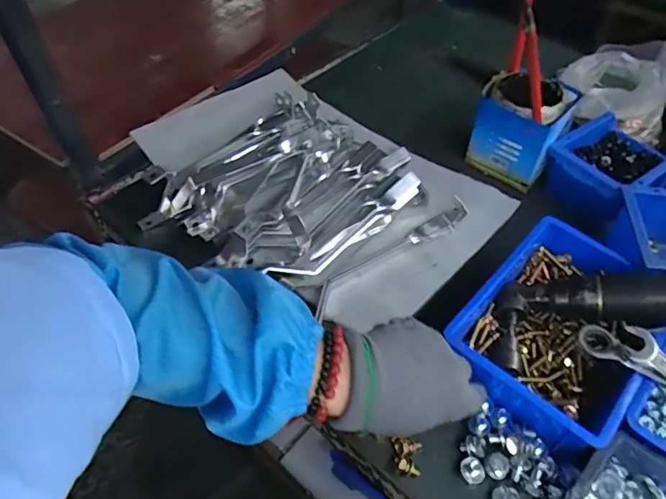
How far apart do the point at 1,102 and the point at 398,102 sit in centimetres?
91.3

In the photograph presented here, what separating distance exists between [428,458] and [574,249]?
10.33 inches

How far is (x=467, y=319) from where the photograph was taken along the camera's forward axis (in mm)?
458

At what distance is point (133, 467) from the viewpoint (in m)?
1.12

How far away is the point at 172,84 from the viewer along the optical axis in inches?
56.00

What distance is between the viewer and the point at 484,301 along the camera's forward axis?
48.0 centimetres

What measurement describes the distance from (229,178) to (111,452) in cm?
85.6

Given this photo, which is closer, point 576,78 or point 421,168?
point 421,168

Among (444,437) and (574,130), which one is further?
(574,130)

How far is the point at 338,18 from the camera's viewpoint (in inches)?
67.95

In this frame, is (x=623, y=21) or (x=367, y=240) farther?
(x=623, y=21)

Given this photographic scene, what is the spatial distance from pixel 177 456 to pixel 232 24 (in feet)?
3.72

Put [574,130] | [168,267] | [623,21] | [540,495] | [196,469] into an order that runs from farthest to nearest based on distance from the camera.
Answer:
[623,21], [196,469], [574,130], [540,495], [168,267]

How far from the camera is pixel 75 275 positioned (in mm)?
294

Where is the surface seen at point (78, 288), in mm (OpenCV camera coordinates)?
(-144, 22, 286)

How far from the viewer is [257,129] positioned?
0.66 metres

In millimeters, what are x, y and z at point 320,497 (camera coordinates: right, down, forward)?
(-19, 389, 795)

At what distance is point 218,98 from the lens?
2.405ft

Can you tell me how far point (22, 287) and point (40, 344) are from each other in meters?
0.04

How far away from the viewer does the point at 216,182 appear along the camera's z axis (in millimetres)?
604

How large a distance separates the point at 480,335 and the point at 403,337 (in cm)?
12.6

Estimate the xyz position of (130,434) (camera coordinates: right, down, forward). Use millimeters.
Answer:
(-475, 434, 1186)

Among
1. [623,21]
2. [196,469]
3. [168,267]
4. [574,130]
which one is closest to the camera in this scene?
[168,267]
